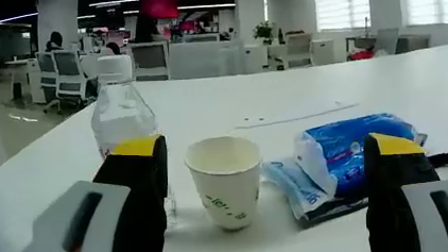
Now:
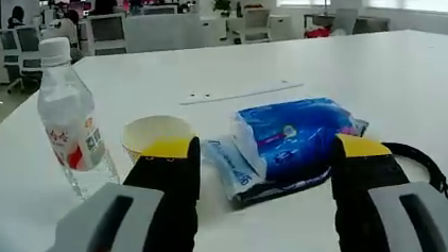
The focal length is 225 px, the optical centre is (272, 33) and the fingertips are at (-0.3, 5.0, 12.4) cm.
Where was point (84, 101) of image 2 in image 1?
[145, 122]
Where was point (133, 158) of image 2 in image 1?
[199, 180]
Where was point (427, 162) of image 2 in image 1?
out of view
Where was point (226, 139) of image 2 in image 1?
[290, 160]
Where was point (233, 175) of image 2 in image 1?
[300, 195]
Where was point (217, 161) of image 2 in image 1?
[282, 182]
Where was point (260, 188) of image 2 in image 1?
[328, 206]
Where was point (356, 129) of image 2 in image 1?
[419, 141]
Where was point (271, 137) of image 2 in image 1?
[339, 154]
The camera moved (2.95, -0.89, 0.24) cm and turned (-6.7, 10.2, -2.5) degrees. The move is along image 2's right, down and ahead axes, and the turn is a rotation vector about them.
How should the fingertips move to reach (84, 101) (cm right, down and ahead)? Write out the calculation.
Match in image 1: (145, 122)
Lens distortion: too large to triangulate
Depth ≈ 13.9 cm
Right of the camera ≈ -16.5 cm
Down from the camera ≈ 5.9 cm
Offset = (right, down, depth) - fingertips = (-16.5, 5.9, 13.9) - (-0.3, 5.0, 12.4) = (-16.2, 0.9, 1.5) cm
Would the fingertips close on that exact spot? no
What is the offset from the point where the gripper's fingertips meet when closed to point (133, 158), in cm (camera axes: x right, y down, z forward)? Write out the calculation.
Match in image 1: (199, 180)
Lens distortion: too large to triangulate
Depth ≈ 14.8 cm
Right of the camera ≈ -12.3 cm
Down from the camera ≈ 11.0 cm
Offset = (right, down, depth) - fingertips = (-12.3, 11.0, 14.8) - (-0.3, 5.0, 12.4) = (-12.0, 6.0, 2.4) cm
Would the fingertips close on that exact spot? no
